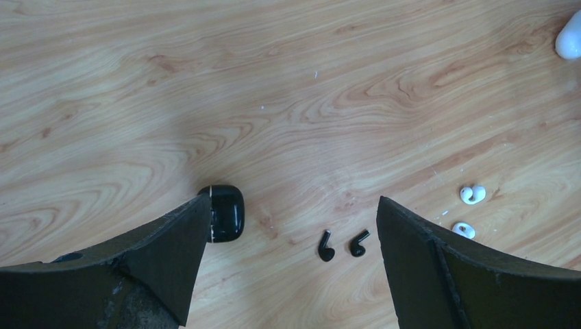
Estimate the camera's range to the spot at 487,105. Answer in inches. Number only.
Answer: 13.8
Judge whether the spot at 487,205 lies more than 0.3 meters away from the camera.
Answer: Yes.
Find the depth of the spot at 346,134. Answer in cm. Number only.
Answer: 31.3
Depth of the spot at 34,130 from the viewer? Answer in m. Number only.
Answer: 0.248
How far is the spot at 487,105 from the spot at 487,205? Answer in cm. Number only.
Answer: 12.1
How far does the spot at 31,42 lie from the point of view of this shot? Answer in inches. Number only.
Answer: 9.6
